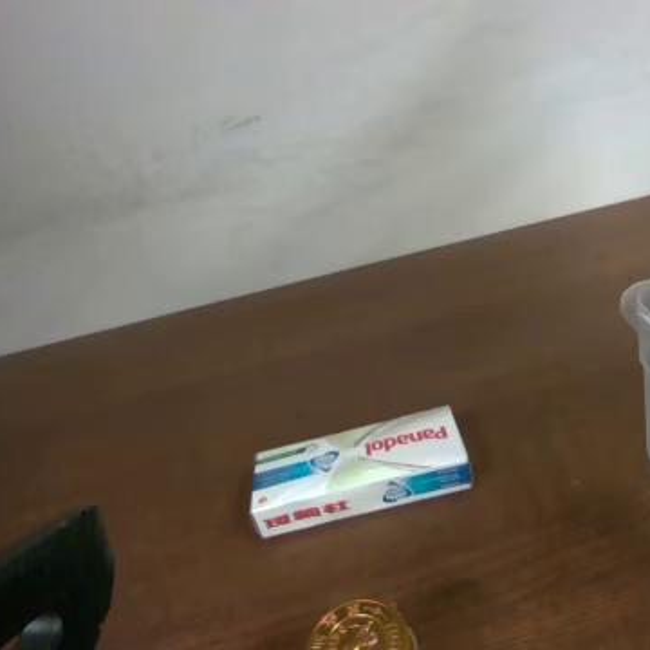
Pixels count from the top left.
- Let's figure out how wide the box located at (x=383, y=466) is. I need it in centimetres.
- 4.8 centimeters
